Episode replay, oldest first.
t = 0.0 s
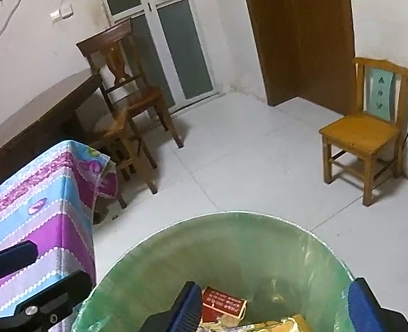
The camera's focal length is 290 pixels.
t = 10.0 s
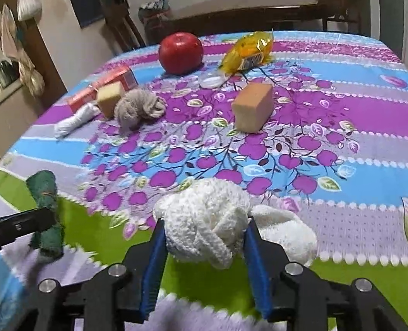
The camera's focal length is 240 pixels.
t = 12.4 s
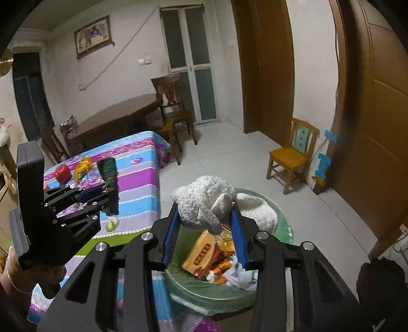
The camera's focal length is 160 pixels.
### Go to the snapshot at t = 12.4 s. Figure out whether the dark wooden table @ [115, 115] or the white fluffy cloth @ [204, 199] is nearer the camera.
The white fluffy cloth

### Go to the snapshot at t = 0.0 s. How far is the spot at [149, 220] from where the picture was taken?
143 centimeters

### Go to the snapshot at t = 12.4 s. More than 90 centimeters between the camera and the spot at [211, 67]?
Yes

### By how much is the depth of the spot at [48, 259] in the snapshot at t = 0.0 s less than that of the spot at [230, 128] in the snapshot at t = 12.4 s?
193 centimeters

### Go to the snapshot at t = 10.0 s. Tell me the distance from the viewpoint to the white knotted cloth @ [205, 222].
11 centimeters

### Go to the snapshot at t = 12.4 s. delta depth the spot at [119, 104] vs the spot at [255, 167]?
22 centimeters

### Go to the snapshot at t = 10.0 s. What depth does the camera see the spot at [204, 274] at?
14 centimeters

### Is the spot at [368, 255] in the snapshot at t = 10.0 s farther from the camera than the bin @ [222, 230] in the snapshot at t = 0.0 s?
No

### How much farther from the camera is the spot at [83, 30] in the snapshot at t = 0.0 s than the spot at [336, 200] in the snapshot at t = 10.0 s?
175 centimeters

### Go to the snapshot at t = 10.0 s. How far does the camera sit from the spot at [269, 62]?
37 centimeters

